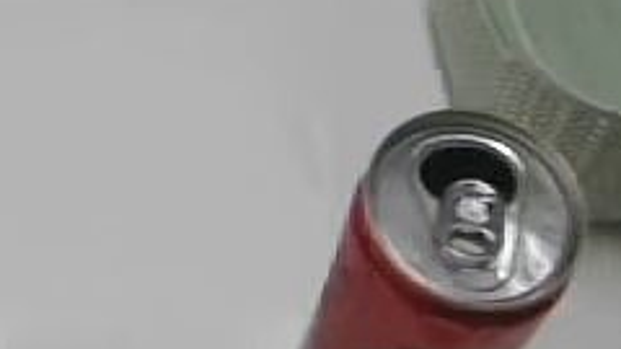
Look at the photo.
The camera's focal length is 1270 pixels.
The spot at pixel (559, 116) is 8 centimeters above the table.
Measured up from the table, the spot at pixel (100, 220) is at 0 centimeters.
